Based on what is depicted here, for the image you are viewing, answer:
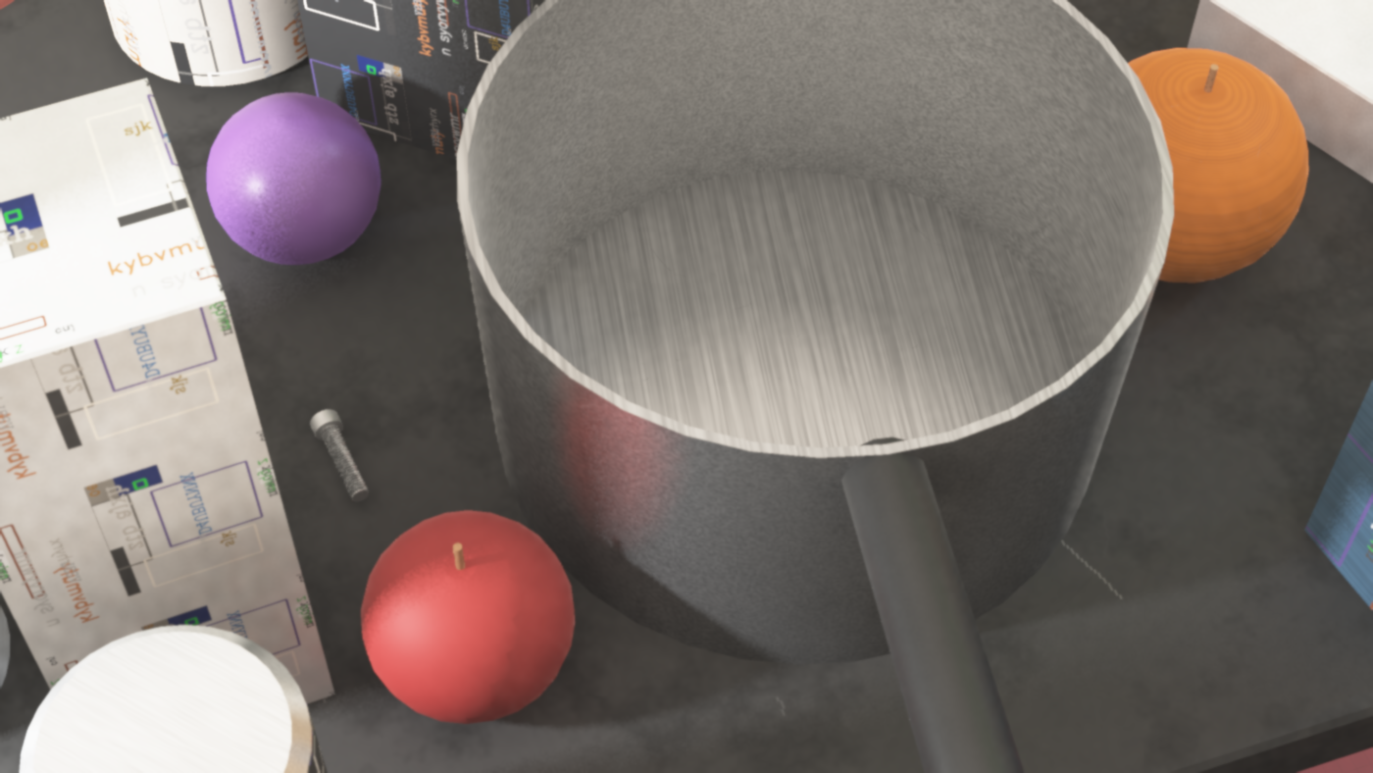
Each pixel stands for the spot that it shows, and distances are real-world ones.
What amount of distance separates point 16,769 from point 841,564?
0.802 feet

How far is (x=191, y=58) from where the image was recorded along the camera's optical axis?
752 mm

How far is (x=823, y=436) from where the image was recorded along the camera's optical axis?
0.678 metres

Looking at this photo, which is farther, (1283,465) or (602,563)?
(1283,465)

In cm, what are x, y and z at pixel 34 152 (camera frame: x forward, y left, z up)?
(49.9, 15.2, 5.5)

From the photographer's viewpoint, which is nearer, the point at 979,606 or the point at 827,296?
the point at 979,606

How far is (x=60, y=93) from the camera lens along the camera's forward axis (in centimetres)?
76.8

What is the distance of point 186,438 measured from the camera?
0.508m

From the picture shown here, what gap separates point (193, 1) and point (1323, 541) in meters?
0.412

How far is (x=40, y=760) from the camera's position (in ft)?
1.582

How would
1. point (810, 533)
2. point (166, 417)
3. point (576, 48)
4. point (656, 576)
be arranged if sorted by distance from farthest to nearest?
1. point (576, 48)
2. point (656, 576)
3. point (810, 533)
4. point (166, 417)

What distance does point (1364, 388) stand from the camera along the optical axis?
2.279ft

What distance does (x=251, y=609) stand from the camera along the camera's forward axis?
0.576 metres

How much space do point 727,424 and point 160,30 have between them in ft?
0.809

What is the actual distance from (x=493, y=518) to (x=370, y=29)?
0.195 meters

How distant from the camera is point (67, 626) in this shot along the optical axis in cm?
54.8

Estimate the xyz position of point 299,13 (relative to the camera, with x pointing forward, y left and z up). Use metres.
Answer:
(0.754, 0.136, 0.132)
